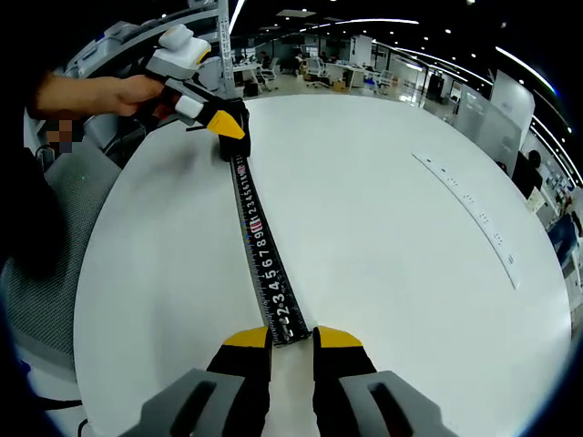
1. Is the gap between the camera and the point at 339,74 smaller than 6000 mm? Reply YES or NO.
YES.
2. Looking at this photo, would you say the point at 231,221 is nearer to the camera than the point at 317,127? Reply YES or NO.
YES.
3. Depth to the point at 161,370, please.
About 99 mm.
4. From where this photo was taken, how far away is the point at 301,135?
About 308 mm.
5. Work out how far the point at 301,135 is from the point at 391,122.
About 276 mm.
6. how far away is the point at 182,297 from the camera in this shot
About 141 mm.
